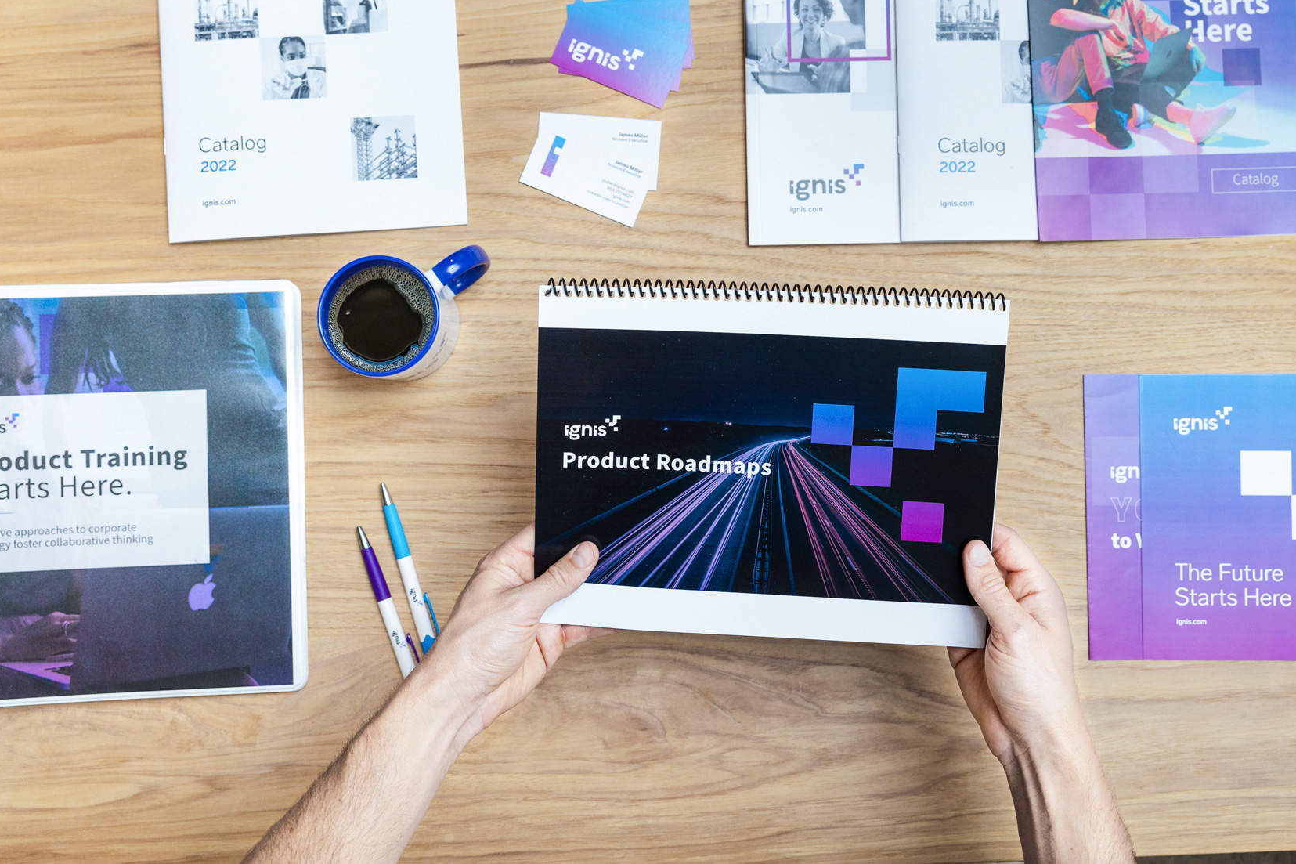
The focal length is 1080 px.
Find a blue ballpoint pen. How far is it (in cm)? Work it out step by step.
Pixel: (409, 574)
Opposite edges: (380, 483), (431, 648)
Size in the image = sqrt((431 - 380)^2 + (648 - 483)^2) = 173 px
Real size ≈ 11.8 cm
Distance from the camera = focal length * real size / size in the image = 1080 * 11.8 / 173 = 73.7 cm
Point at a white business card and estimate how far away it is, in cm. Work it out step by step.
Pixel: (595, 162)
Opposite edges: (531, 153), (658, 171)
Size in the image = sqrt((658 - 531)^2 + (171 - 153)^2) = 128 px
Real size ≈ 9.0 cm
Distance from the camera = focal length * real size / size in the image = 1080 * 9.0 / 128 = 75.9 cm
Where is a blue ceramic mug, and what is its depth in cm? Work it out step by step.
Pixel: (418, 301)
Opposite edges: (324, 344), (490, 264)
Size in the image = sqrt((490 - 324)^2 + (344 - 264)^2) = 184 px
Real size ≈ 12.0 cm
Distance from the camera = focal length * real size / size in the image = 1080 * 12.0 / 184 = 70.4 cm
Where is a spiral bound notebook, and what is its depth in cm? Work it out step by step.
Pixel: (770, 455)
Opposite edges: (536, 441), (996, 469)
Size in the image = sqrt((996 - 536)^2 + (469 - 441)^2) = 461 px
Real size ≈ 29.8 cm
Distance from the camera = focal length * real size / size in the image = 1080 * 29.8 / 461 = 69.8 cm
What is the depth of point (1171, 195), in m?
0.758
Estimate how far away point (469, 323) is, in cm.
75.6
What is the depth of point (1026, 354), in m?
0.758
